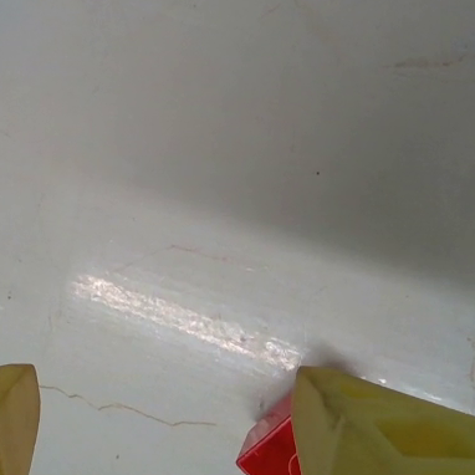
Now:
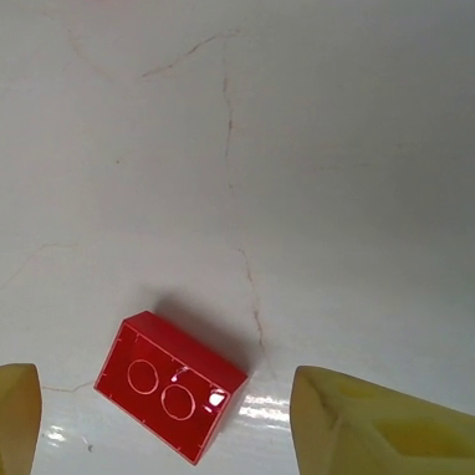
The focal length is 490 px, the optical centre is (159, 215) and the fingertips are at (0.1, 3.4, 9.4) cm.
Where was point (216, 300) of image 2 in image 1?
[414, 388]
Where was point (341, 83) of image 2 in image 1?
out of view
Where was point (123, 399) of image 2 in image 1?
out of view
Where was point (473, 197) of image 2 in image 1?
out of view
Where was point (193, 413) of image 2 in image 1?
out of view
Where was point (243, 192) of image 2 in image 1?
out of view
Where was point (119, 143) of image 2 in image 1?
[328, 147]
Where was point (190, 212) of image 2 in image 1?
[412, 270]
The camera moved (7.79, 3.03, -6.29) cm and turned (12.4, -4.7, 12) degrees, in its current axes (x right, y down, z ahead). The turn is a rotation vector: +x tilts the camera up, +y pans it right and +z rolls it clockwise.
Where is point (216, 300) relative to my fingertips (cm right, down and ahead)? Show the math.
In image 1: (414, 388)
Lens distortion: small
Corrected for the turn = (414, 388) rotated by (-12.4, 4.7, -12) degrees = (544, 458)
Disparity in x = 544 - 216 = 328 px
Pixels from centre = 544 - 159 = 385 px
Depth = (focal length · move right - pixels from centre · move ahead) / disparity = (490 · 7.79 - 385 · (-6.29)) / 328 = (3817.1 - (-2421.65)) / 328 = 6238.75 / 328 = 19.0 cm
Right of the camera = (x - centre x) · depth / focal length = (216 - 159) · 19.0 / 490 = 2.2 cm
Down from the camera = (y - centre y) · depth / focal length = (300 - 215) · 19.0 / 490 = 3.3 cm
Offset = (right, down, depth) - fingertips = (2.2, 3.3, 19.0) - (0.1, 3.4, 9.4) = (2.1, -0.1, 9.6) cm
Between the fingers? no
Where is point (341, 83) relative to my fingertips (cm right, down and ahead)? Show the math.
In image 1: out of view, so can't triangulate
Depth by eye ≈ 16.8 cm
Right of the camera = (x - centre x) · depth / focal length = (341 - 159) · 16.8 / 490 = 6.2 cm
Down from the camera = (y - centre y) · depth / focal length = (83 - 215) · 16.8 / 490 = -4.5 cm
Offset = (right, down, depth) - fingertips = (6.2, -4.5, 16.8) - (0.1, 3.4, 9.4) = (6.1, -7.9, 7.4) cm
Between the fingers? no
